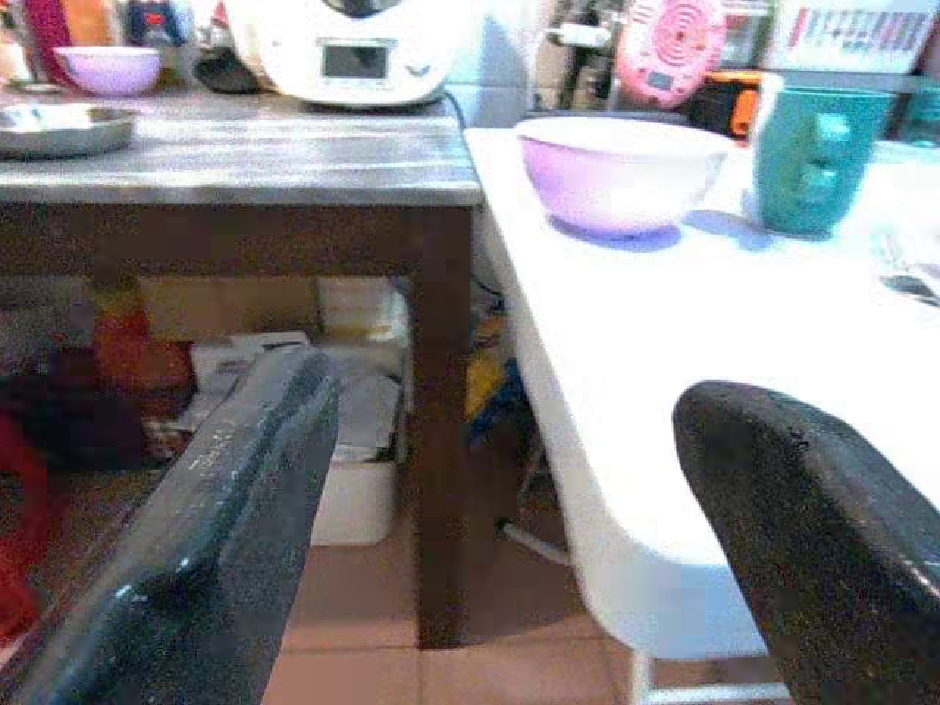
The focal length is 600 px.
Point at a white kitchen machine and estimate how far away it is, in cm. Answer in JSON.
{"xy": [331, 52], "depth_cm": 85.0}
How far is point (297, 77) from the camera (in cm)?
84.3
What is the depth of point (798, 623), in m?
0.072
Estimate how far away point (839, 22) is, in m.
0.816
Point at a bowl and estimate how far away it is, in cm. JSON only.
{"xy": [614, 176], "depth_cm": 35.8}
